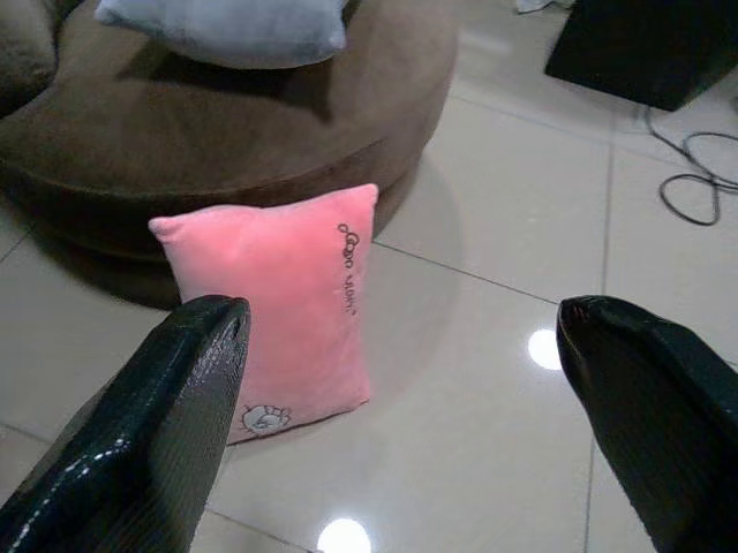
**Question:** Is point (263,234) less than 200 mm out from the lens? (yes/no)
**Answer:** no

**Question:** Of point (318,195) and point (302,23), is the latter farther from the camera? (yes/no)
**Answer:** no

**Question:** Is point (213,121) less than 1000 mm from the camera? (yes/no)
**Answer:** yes

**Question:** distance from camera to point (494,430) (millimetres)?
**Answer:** 786 mm

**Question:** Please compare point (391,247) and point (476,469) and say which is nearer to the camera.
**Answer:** point (476,469)

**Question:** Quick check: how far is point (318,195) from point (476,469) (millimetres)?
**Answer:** 500 mm

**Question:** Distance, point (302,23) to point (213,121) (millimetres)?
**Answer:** 168 mm

